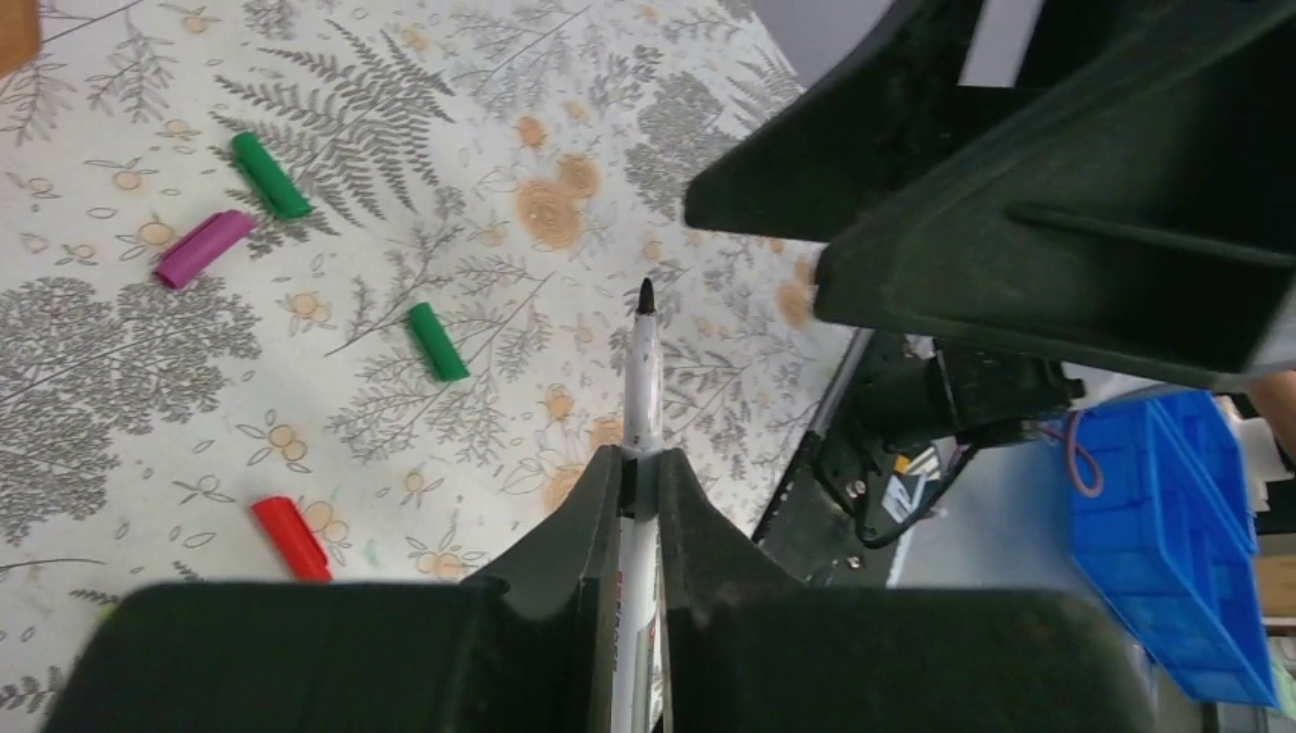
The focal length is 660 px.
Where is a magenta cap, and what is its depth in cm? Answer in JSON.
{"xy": [226, 225], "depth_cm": 27.4}
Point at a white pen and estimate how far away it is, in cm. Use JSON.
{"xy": [641, 446], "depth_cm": 13.7}
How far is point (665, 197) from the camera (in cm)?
46.8
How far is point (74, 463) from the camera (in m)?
0.230
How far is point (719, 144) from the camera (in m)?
0.528
